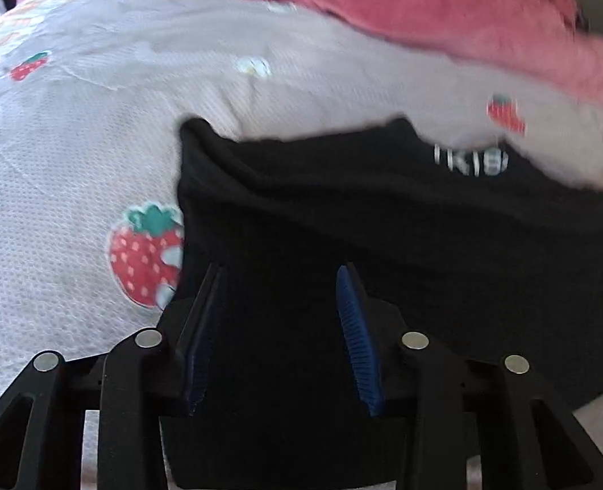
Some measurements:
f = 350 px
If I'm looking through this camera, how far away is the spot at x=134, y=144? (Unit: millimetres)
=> That's 240 mm.
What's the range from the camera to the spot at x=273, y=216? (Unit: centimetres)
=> I'd estimate 19.6 cm.
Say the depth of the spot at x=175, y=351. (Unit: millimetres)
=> Close to 77 mm.
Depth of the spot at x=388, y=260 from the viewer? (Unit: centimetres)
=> 19.9 cm.
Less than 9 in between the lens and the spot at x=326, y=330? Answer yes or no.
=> Yes
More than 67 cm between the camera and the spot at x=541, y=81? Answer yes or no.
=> No
